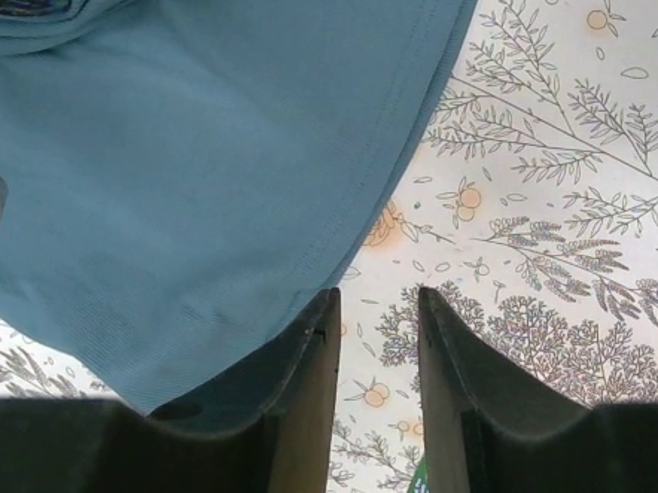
Query: With 2 inches more along my pointing direction, would I still be short of the garment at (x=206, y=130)?
Result: yep
Query: does the gripper's pointing line pass within 2 inches of the garment
Result: nope
